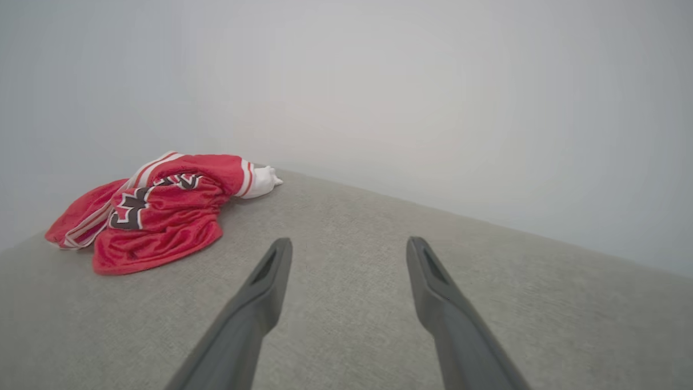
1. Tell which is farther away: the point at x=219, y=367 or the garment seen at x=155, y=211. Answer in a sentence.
The garment seen at x=155, y=211 lies farther out.
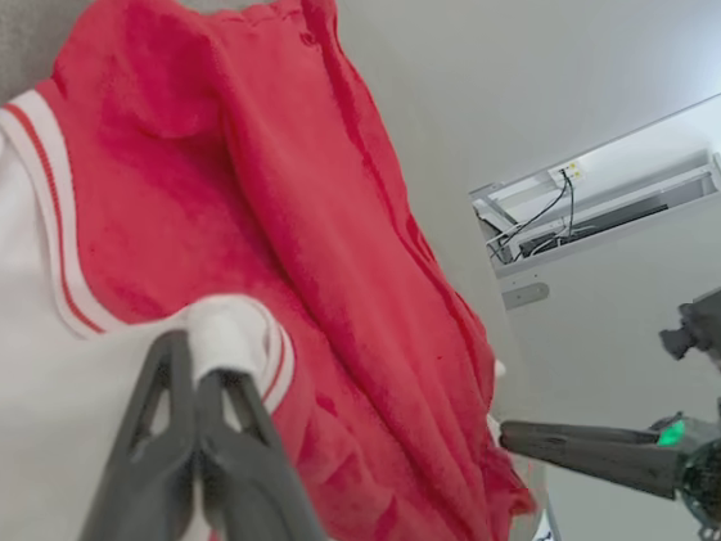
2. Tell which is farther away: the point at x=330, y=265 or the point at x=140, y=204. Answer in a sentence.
The point at x=330, y=265 lies farther out.
